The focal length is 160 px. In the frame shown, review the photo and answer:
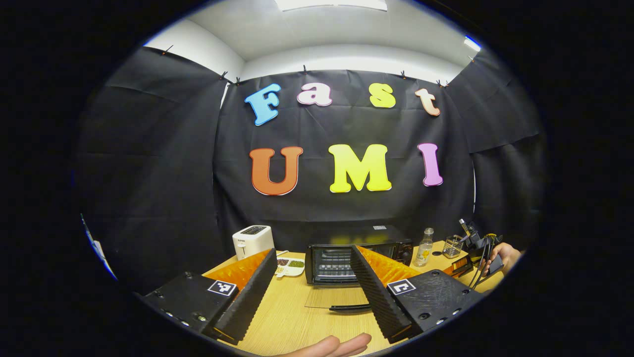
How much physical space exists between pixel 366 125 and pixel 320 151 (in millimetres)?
338

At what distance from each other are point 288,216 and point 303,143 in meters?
0.468

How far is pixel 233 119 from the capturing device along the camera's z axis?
83.3cm

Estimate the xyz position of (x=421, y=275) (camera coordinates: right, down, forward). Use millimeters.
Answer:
(64, 64, 62)

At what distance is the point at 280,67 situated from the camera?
96.9cm

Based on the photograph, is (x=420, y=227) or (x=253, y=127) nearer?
(x=420, y=227)

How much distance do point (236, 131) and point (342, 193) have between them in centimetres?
75.0

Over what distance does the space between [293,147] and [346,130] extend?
1.067 ft

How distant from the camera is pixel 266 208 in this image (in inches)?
32.41

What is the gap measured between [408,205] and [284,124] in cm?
88.9

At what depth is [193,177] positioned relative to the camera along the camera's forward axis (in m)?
0.666

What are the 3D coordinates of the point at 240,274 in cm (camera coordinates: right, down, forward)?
(-5.2, 7.5, 8.4)

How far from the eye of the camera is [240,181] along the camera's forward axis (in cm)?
82.4

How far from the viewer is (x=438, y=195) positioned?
72.7cm

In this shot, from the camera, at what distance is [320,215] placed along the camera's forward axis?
2.609 feet

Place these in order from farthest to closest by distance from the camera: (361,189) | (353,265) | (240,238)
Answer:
(361,189) → (240,238) → (353,265)

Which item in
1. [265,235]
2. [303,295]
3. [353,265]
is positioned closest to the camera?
[353,265]

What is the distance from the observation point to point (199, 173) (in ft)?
2.306

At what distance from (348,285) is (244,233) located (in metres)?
0.469

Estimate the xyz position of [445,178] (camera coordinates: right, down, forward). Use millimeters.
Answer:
(798, -23, 721)

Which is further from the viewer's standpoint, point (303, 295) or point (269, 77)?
point (269, 77)

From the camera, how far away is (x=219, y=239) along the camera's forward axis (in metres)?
0.760

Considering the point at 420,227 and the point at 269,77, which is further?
the point at 269,77
